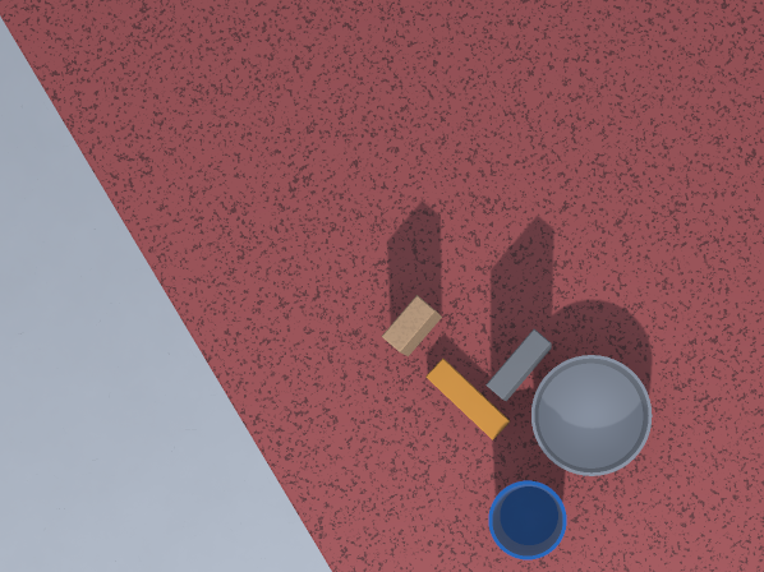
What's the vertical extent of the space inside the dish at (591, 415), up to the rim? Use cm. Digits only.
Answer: 2.9
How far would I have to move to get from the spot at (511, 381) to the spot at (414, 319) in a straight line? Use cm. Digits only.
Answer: 8.4
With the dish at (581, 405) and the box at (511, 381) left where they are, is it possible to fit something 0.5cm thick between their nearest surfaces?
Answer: yes
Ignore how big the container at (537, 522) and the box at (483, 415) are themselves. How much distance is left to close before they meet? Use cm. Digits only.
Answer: 3.7
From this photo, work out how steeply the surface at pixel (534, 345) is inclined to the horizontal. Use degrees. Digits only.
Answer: 0
